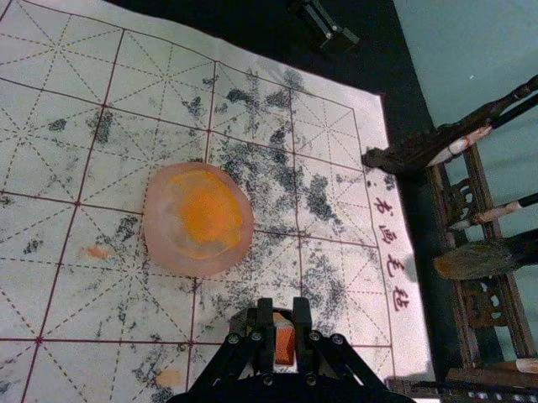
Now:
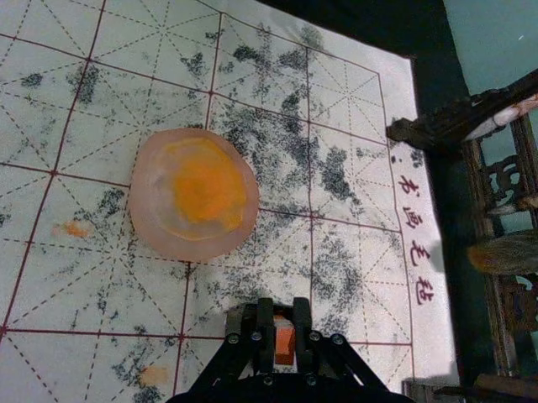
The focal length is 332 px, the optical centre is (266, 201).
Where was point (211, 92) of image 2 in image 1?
[209, 130]
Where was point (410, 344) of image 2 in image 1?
[390, 346]
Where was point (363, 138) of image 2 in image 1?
[342, 165]
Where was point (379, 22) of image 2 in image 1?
[352, 64]
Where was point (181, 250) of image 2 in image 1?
[188, 268]
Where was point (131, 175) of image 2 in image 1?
[143, 204]
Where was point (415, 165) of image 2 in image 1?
[388, 188]
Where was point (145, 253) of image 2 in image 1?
[156, 271]
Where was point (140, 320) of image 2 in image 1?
[155, 329]
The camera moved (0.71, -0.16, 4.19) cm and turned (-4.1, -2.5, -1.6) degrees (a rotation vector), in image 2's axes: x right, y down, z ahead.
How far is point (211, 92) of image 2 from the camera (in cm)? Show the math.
In image 1: (209, 130)
Lens distortion: small
Without the rotation = (209, 130) rotated by (4.1, 2.5, 1.6) degrees = (225, 104)
Disparity in x = 225 − 211 = 14 px
Pixels from centre = 225 − 266 = -41 px
Depth = (focal length × move right − pixels from centre × move ahead) ÷ disparity = (332 × 0.71 − (-41) × 4.19) ÷ 14 = (235.72 − (-171.79)) ÷ 14 = 407.51 ÷ 14 = 29.1 cm
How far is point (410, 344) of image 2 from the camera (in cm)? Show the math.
In image 1: (390, 346)
Lens distortion: small
Without the rotation = (390, 346) rotated by (4.1, 2.5, 1.6) degrees = (399, 324)
Disparity in y = 324 − 344 = -20 px
Pixels from centre = 324 − 201 = 123 px
Depth = (focal length × move down − pixels from centre × move ahead) ÷ disparity = (332 × (-0.16) − 123 × 4.19) ÷ (-20) = (-53.12 − 515.37) ÷ (-20) = -568.49 ÷ (-20) = 28.4 cm
